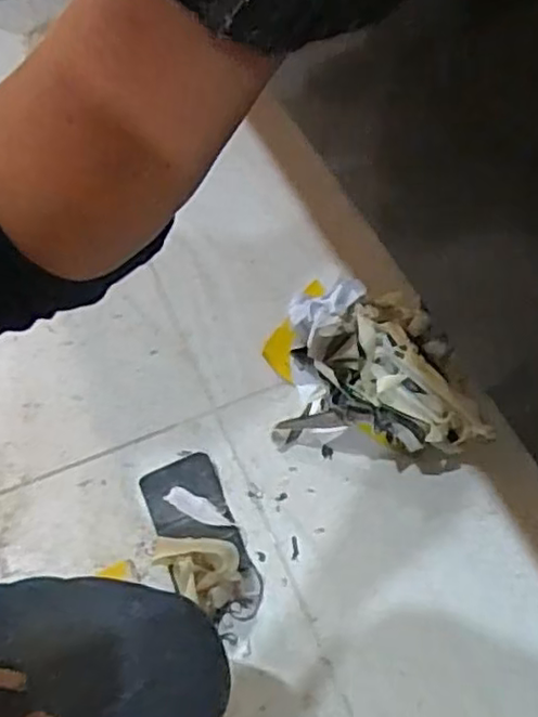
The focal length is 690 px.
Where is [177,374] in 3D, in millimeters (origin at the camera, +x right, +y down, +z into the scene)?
(-130, 21, 990)

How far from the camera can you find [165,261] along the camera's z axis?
1.096 m

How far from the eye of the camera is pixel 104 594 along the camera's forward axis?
60.0 cm

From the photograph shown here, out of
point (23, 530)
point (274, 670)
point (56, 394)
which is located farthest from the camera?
point (56, 394)

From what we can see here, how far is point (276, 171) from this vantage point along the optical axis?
3.677ft

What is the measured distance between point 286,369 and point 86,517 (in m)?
0.328

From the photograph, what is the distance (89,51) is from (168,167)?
4.4 cm

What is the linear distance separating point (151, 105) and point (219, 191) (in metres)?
0.962

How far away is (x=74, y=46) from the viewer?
0.694 ft

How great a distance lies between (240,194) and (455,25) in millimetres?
953

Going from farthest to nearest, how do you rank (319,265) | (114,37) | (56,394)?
(319,265), (56,394), (114,37)

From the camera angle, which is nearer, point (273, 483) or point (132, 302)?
point (273, 483)

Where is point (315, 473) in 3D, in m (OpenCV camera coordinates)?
(0.061, 0.149, 0.911)

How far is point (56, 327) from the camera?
3.404 ft

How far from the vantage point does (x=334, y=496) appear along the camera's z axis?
89.4 cm

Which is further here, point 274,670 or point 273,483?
point 273,483

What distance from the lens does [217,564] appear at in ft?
2.533

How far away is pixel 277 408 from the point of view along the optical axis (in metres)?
0.956

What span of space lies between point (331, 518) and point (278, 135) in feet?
1.978

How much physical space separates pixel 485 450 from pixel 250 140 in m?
0.612

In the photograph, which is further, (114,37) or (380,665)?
(380,665)

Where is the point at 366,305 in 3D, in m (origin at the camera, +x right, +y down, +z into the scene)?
(0.132, -0.072, 0.928)

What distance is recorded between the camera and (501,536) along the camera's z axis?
34.01 inches
